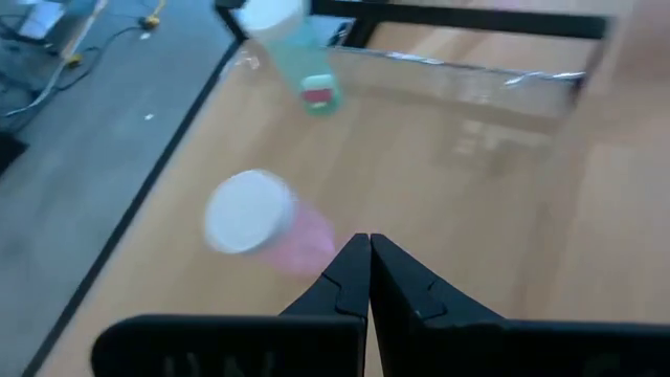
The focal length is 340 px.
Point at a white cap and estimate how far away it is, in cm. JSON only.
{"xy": [268, 17], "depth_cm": 13.7}
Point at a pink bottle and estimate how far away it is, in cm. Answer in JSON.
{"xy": [264, 224], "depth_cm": 9.8}
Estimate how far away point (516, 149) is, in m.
0.148
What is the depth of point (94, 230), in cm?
161.9
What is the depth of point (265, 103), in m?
0.205
